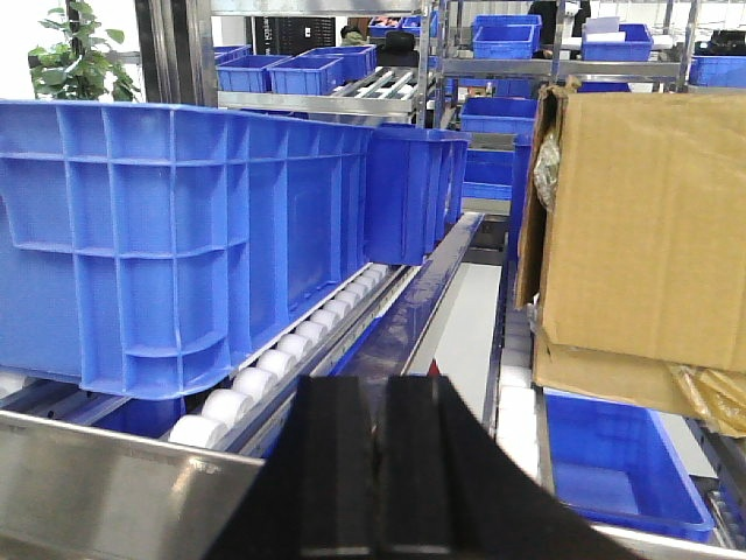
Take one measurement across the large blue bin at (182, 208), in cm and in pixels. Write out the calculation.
Physical span ≈ 17.9 cm
Opposite edges: (175, 396), (186, 106)
Apparent span = √((186 − 175)² + (396 − 106)²) = 290 px
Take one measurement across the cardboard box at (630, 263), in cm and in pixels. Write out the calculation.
Physical span ≈ 21.4 cm
Opposite edges: (630, 93), (630, 403)
Apparent span = 403 − 93 = 310 px
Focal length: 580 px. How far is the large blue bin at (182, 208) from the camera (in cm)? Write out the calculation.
Depth = focal length × physical span ÷ apparent span = 580 × 17.9 ÷ 290 = 35.8 cm
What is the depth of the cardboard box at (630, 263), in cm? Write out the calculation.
Depth = focal length × physical span ÷ apparent span = 580 × 21.4 ÷ 310 = 40.0 cm
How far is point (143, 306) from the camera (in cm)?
36.2
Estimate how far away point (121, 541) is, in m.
0.29
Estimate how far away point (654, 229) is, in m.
0.39
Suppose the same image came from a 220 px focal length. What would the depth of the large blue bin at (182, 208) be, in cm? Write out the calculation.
Depth = focal length × physical span ÷ apparent span = 220 × 17.9 ÷ 290 = 13.6 cm
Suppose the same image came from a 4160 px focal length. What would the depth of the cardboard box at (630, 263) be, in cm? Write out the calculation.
Depth = focal length × physical span ÷ apparent span = 4160 × 21.4 ÷ 310 = 287.2 cm
